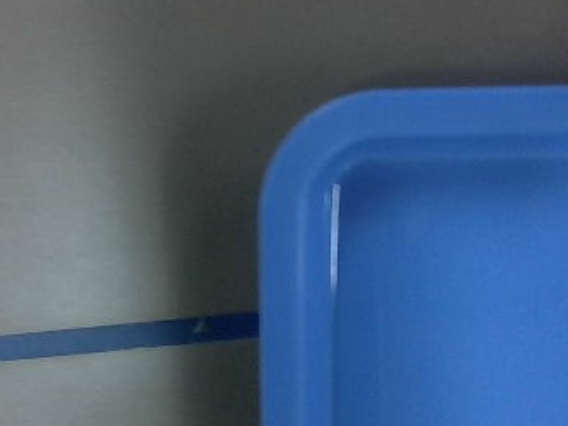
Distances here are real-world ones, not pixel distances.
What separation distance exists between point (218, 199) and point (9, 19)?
0.296ft

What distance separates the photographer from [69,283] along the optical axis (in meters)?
0.279

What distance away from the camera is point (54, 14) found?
26.3 centimetres

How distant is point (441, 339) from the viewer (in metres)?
0.278

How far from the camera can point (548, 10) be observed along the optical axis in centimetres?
25.9

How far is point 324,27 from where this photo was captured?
262mm

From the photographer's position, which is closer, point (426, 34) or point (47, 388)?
point (426, 34)

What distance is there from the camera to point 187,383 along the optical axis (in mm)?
285

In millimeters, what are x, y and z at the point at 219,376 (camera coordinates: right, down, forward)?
(-24, 61, 284)

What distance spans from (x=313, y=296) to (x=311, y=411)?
40 millimetres

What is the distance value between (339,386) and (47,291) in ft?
0.367

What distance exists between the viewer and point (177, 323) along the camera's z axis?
11.05 inches

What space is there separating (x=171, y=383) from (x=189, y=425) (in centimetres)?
1.8

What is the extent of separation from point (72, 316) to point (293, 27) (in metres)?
0.128

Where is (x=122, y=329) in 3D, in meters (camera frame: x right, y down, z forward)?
(-0.059, 0.043, 0.281)

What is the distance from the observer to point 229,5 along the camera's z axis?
261 millimetres

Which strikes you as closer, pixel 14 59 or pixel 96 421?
pixel 14 59

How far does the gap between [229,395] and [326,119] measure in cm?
11.3

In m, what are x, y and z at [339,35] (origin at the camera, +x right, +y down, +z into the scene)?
(0.019, -0.058, 0.262)

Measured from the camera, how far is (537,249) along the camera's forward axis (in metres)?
0.272
